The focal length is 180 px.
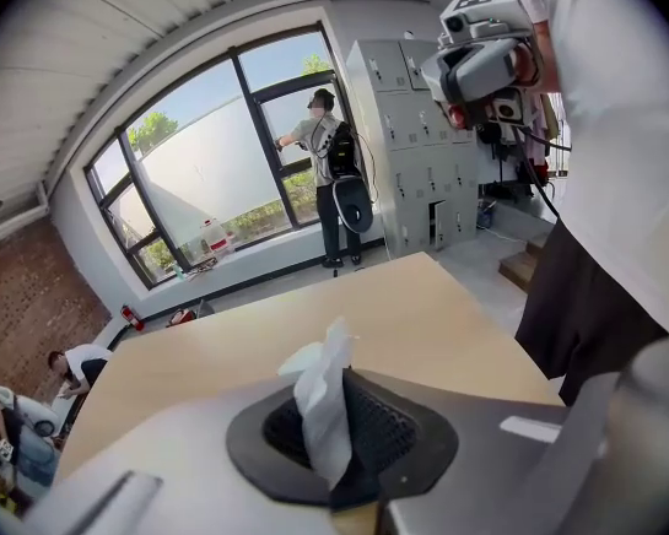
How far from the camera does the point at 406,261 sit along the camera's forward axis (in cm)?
36.2

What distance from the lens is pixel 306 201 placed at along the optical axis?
207.2 centimetres

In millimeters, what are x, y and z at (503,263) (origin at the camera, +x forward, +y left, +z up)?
(1186, -1364, 55)

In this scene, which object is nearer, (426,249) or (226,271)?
(426,249)

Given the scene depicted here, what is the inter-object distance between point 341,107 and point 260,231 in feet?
5.447

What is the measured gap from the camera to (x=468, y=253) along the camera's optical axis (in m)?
1.542

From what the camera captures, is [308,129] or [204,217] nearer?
[308,129]

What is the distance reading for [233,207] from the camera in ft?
6.484

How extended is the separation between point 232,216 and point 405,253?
1974mm

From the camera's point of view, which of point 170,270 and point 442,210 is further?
point 170,270

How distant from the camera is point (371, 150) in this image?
153.1 centimetres

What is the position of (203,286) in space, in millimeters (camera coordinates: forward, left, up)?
(2043, 1660, -222)

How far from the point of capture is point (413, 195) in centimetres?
143.2

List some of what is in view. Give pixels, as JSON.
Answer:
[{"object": "thin white paper tissue", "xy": [319, 398]}]

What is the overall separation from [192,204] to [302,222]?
54.64 inches

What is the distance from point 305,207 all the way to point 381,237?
0.937m

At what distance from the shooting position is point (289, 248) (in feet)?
6.558

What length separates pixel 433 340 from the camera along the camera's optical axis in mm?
207
